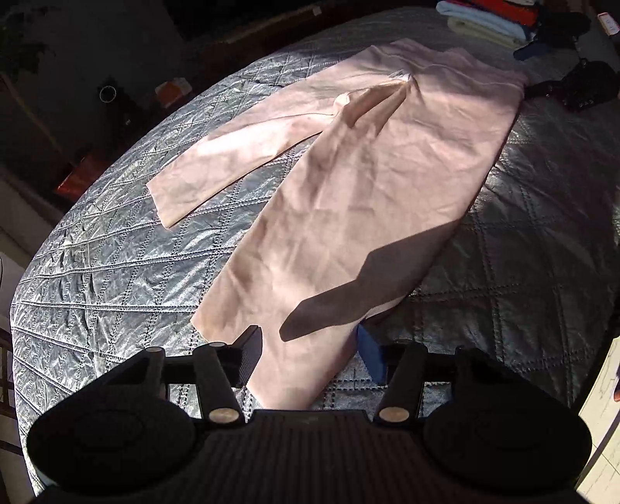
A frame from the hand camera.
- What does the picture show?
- A black two-fingered gripper is over a pair of pale pink pants spread out on a shiny silver quilted surface, with some folded cloths at the far edge.
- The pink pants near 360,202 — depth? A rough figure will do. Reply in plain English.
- The z-distance from the camera to the pink pants near 360,202 is 215 mm.
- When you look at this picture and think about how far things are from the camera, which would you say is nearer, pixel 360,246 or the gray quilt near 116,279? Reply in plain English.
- Depth-wise, of pixel 360,246 and the gray quilt near 116,279, the nearer is pixel 360,246.
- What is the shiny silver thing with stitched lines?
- It is a quilted cover or mat spread under the clothing.
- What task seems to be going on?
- Folding or arranging clothing
